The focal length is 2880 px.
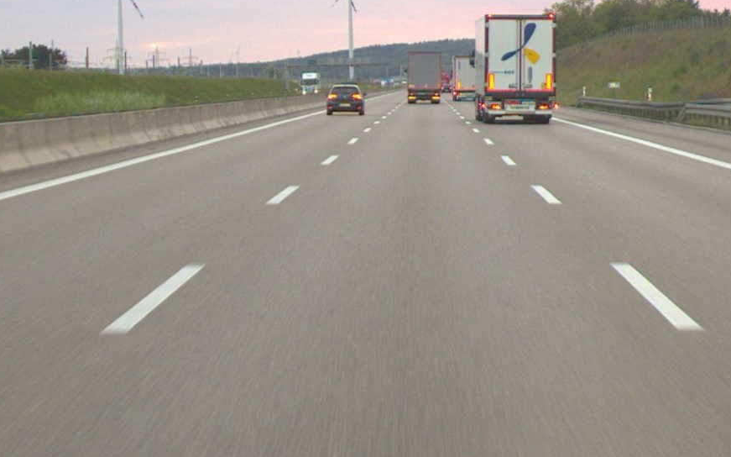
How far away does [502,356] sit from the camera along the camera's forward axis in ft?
50.9

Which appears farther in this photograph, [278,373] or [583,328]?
[583,328]

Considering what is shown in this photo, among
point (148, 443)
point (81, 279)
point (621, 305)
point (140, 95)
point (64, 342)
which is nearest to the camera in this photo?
point (148, 443)

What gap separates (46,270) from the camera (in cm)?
2227

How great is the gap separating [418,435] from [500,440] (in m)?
0.36

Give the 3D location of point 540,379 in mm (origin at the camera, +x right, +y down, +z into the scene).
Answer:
(873, 743, 14332)

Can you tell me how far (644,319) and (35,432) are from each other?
21.6 ft

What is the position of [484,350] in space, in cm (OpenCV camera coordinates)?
(65, 66, 1572)

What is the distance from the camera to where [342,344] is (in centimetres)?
1611

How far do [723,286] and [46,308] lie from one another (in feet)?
16.9

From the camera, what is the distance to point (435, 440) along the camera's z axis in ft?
38.8

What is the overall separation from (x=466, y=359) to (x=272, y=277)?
6264 mm

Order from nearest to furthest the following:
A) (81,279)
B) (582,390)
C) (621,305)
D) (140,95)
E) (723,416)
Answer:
1. (723,416)
2. (582,390)
3. (621,305)
4. (81,279)
5. (140,95)

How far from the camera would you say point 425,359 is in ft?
49.4

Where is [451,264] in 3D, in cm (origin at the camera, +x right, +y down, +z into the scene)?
(69, 28, 2315)

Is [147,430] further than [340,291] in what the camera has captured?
No

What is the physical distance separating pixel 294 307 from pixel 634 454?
23.7 ft

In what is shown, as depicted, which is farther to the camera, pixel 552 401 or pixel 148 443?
pixel 552 401

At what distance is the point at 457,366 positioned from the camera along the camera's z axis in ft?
48.6

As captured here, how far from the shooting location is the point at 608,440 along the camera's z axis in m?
11.9

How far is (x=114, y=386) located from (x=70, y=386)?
0.68 ft

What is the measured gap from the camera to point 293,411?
42.3 feet

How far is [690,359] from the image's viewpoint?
1532cm
